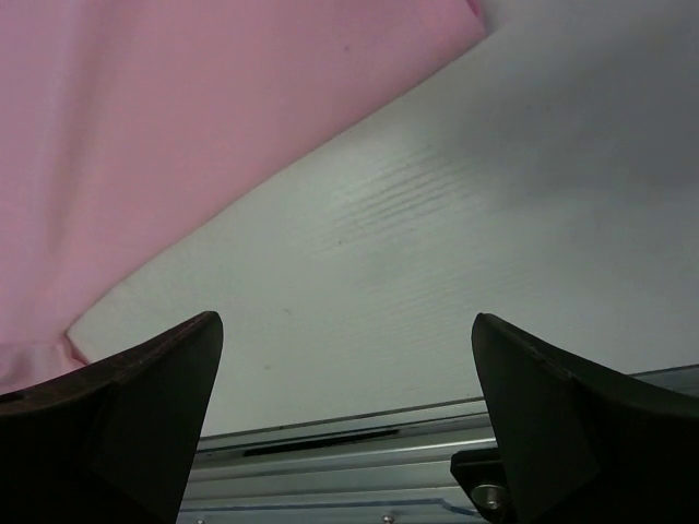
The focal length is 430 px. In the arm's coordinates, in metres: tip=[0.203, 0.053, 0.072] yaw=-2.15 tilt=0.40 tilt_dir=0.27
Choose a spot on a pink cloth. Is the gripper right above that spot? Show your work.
Pink cloth: at (149, 111)
Spot straight below the gripper: (385, 221)
Error right in the image ≈ -0.120 m
Error up in the image ≈ 0.041 m
Image right, in the arm's axes = (cos(yaw), sin(yaw)) = (cos(-2.15), sin(-2.15)) = (-0.547, -0.837)
Image up, in the arm's axes = (-sin(yaw), cos(yaw)) = (0.837, -0.547)
Move = error right × image right + error up × image up = -0.120 × (-0.547, -0.837) + 0.041 × (0.837, -0.547) = (0.100, 0.078) m
New position = tip + move = (0.203, 0.053) + (0.100, 0.078) = (0.303, 0.131) m
Distance to move = √(0.100² + 0.078²) = 0.127 m
Lined up (within 0.02 m)? 0.127 ≥ 0.02, so no
